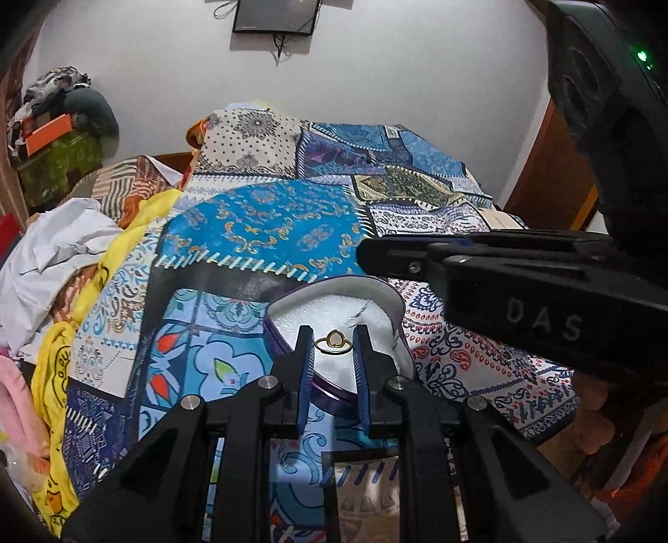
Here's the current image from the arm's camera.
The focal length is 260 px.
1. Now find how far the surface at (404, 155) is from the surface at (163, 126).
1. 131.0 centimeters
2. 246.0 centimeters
1
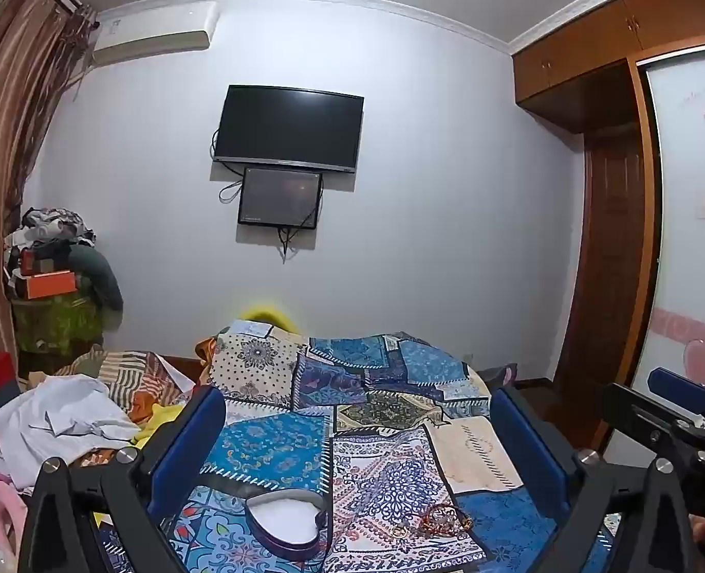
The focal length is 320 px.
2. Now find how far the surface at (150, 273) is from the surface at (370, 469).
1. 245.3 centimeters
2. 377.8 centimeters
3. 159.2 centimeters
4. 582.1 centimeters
3
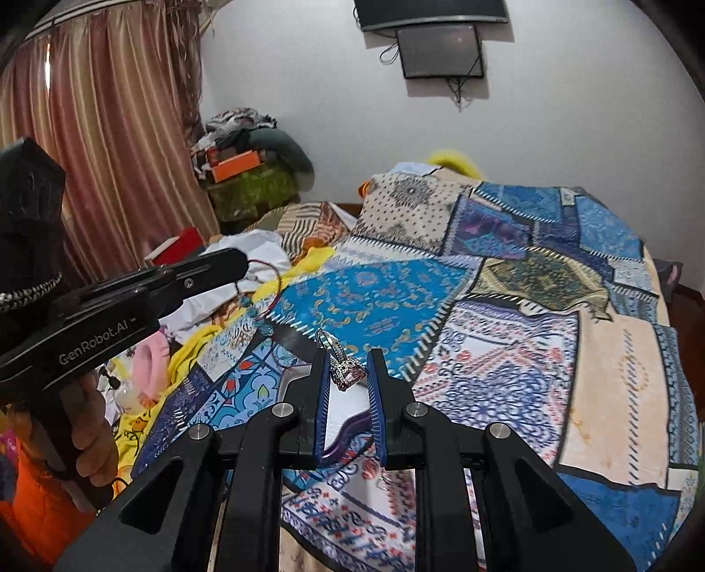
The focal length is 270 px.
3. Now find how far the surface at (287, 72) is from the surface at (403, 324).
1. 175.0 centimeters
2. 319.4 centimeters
1
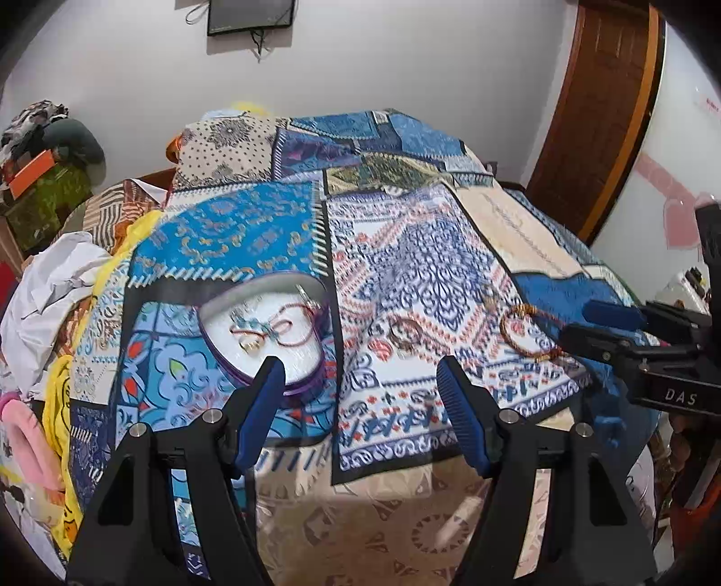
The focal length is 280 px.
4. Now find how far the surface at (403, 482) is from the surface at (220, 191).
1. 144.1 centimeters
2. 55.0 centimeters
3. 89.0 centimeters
2
